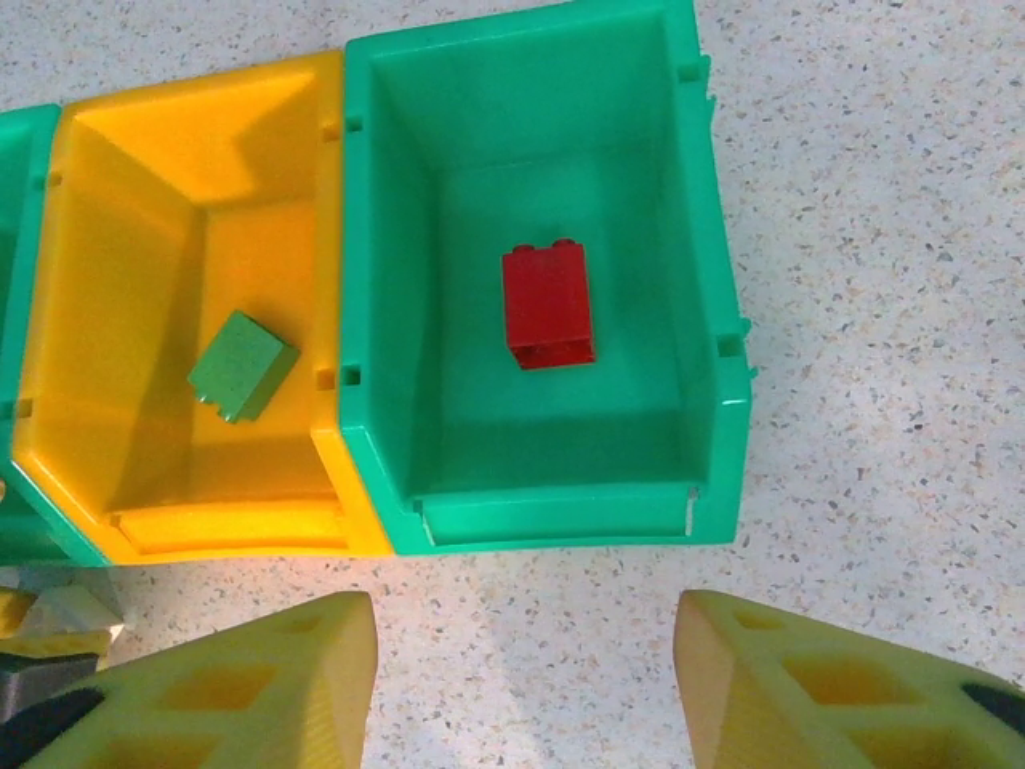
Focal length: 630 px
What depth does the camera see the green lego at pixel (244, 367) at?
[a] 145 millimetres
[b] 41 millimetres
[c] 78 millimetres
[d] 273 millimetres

d

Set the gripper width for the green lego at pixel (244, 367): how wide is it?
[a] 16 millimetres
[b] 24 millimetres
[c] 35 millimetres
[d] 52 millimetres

c

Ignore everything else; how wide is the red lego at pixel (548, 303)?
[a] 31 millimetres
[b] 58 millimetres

a

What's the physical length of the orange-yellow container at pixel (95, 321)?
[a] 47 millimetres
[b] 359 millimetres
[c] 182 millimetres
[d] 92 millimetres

c

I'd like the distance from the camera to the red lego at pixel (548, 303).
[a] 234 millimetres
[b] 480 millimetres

a

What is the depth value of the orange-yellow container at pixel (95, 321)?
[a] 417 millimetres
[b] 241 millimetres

b

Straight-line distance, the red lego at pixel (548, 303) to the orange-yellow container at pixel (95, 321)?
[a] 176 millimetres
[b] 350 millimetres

a

